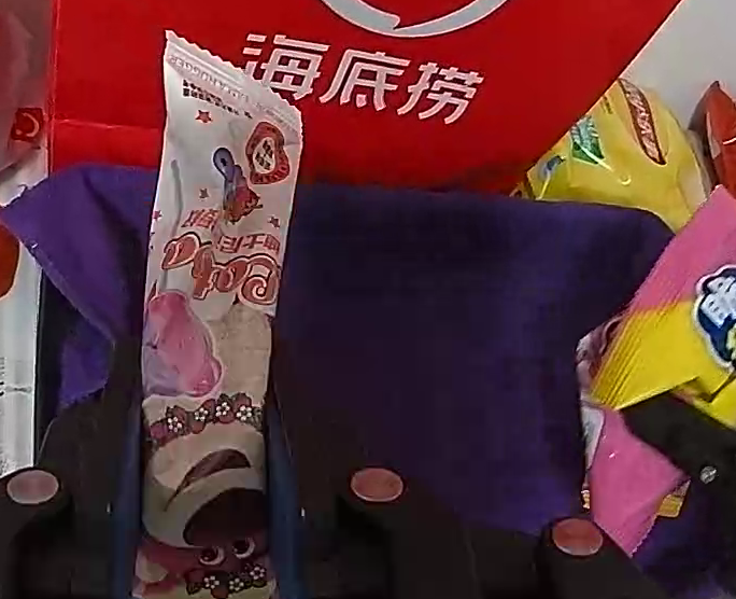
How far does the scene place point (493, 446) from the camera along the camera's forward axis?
28.3 cm

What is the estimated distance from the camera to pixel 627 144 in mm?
373

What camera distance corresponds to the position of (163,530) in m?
0.095

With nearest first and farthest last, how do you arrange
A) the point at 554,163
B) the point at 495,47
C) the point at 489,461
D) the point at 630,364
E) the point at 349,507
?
the point at 349,507 → the point at 630,364 → the point at 495,47 → the point at 489,461 → the point at 554,163

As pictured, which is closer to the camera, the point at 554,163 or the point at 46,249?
the point at 46,249

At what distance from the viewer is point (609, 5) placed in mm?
221

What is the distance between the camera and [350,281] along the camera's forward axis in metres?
0.289

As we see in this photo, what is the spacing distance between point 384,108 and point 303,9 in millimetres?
59

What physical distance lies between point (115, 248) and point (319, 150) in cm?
9.0

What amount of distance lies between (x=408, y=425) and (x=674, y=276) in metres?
0.122

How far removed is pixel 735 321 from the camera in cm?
18.8

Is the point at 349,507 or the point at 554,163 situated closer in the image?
the point at 349,507

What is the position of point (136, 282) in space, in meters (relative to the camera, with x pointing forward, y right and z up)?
(0.228, -0.083, 0.005)

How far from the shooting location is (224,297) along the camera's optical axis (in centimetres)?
10.6

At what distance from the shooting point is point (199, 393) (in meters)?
0.100

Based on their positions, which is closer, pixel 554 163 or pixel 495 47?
pixel 495 47

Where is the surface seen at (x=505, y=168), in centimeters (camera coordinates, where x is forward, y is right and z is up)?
(29.8, 6.5, 5.7)

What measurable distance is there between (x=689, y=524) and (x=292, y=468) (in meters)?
0.293

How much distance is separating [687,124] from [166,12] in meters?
0.485

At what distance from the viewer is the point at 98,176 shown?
22.7 centimetres

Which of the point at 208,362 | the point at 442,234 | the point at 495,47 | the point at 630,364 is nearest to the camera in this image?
the point at 208,362

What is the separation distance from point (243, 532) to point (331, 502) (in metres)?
0.026

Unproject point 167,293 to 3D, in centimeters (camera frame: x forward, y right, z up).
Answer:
(10.2, -3.2, 0.1)
